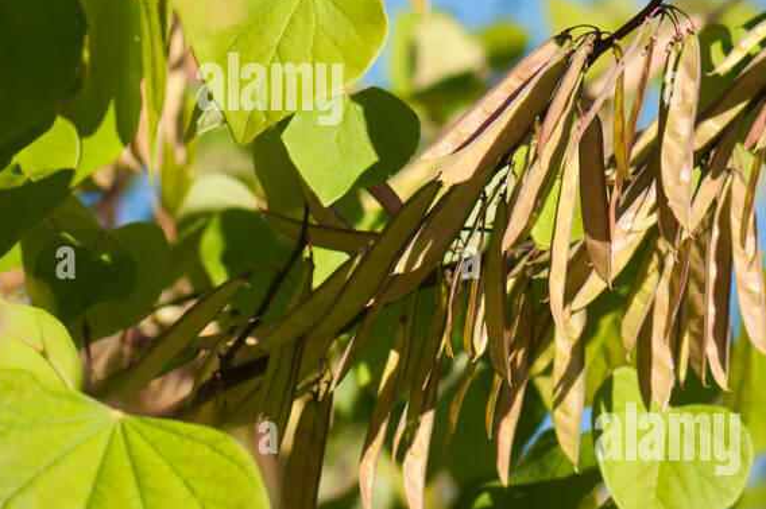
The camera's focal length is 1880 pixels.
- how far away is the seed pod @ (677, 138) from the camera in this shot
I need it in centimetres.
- 58.1 cm.
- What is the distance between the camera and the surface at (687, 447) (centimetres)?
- 63.6 cm.
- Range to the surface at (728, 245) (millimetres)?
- 632 mm.
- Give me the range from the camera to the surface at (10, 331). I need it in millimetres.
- 562 mm.
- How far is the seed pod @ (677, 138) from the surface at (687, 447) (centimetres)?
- 11.9 cm.
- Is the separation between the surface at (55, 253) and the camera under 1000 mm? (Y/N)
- Y.
